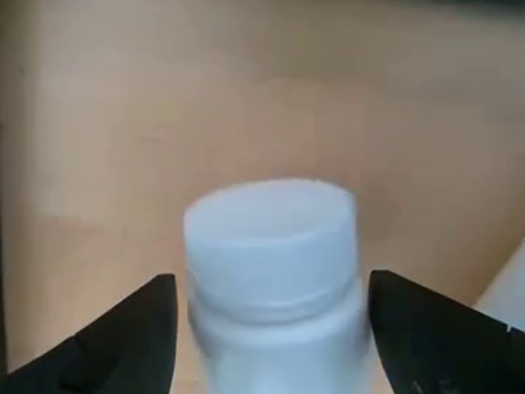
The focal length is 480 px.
How far off is the pill bottle at <269, 303> from the hand's fingertips (centimetres)? Just the number. Answer: 1.7
